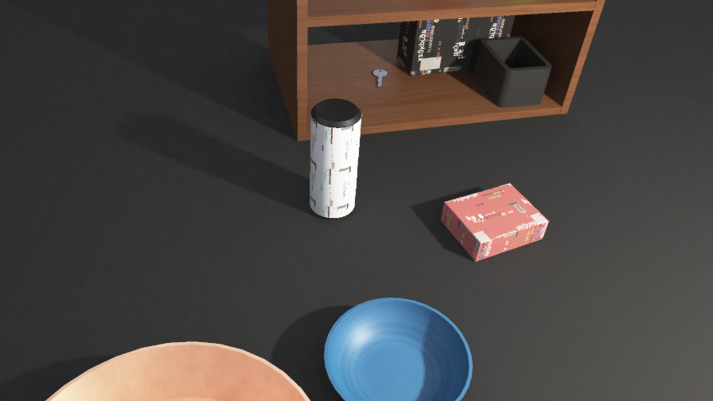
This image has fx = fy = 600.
<question>Which is closest to the camera between the bin @ (507, 79) and the can @ (334, 157)? Answer in JSON.</question>
<answer>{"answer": "can"}</answer>
<question>In terms of depth, which comes first from the camera: the box @ (493, 221) or the bowl @ (397, 353)? Answer in JSON.</question>
<answer>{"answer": "bowl"}</answer>
<question>Tell me the distance from the viewpoint to pixel (426, 249). Use mm. Answer in JSON.</question>
<answer>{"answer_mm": 672}</answer>
<question>Relative to the camera, is pixel (325, 207) nearer than pixel (45, 60)? Answer in JSON.</question>
<answer>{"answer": true}</answer>
